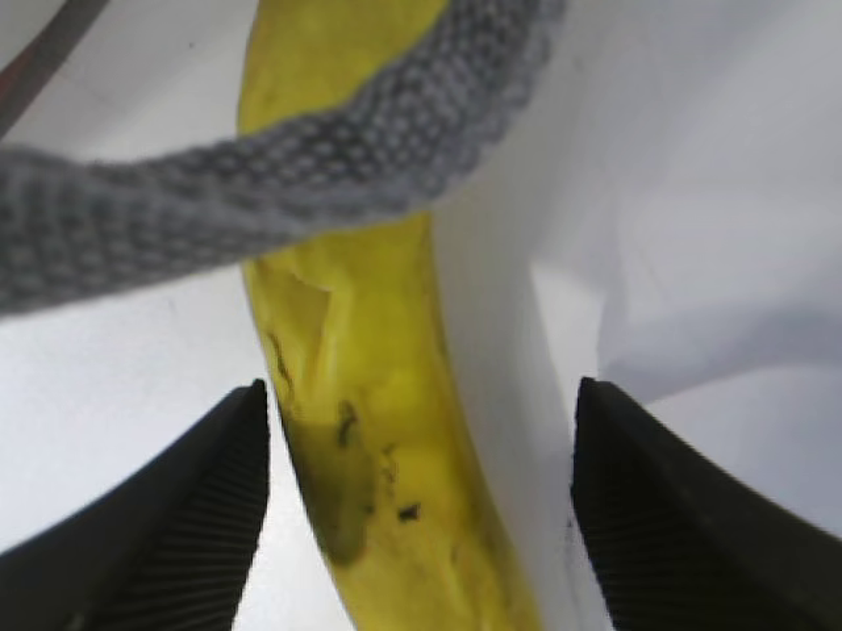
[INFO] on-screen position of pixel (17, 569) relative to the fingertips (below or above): below
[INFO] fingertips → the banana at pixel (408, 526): 1.8 cm
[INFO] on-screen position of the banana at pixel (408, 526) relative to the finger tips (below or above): below
